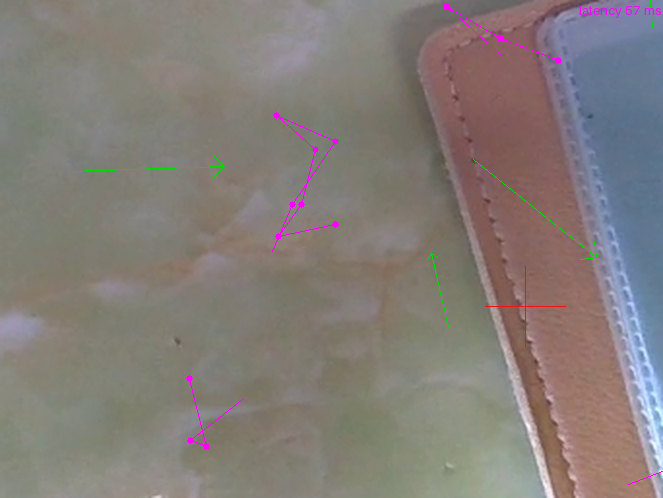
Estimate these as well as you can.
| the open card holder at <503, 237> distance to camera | 0.11 meters. |
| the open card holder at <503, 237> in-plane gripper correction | 0.02 meters right, then 0.01 meters up. |
